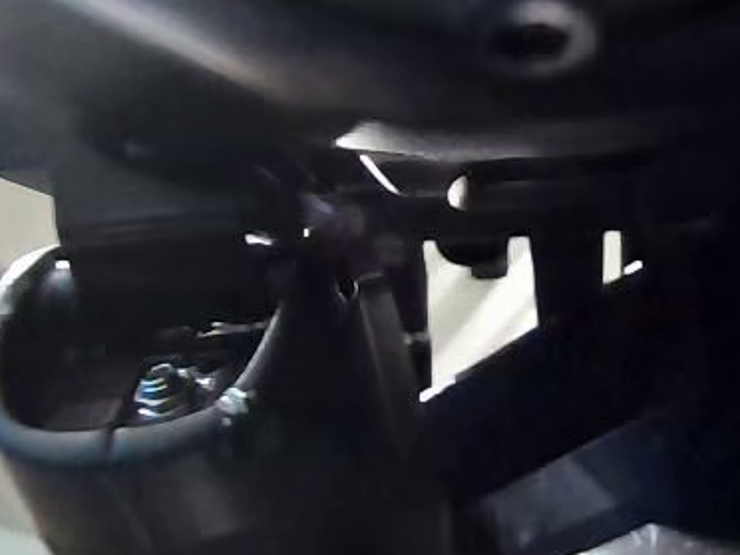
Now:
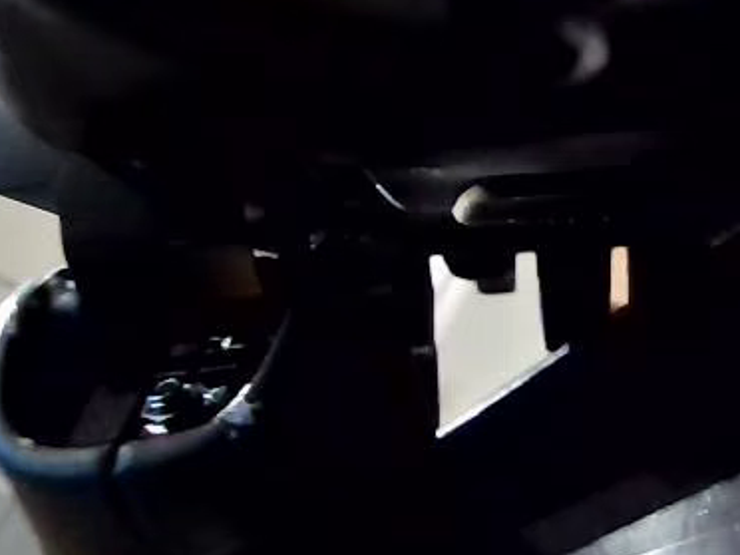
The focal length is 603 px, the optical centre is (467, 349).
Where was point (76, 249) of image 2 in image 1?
on the gripper
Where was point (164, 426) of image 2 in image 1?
on the gripper
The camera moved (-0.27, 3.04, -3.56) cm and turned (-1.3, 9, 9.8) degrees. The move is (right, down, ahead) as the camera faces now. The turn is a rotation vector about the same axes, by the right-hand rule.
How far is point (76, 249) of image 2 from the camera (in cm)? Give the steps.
Match in image 1: it moves with the camera, so can't triangulate
Depth by eye ≈ 6.2 cm
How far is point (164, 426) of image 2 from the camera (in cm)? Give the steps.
Match in image 1: it moves with the camera, so can't triangulate
Depth by eye ≈ 5.5 cm
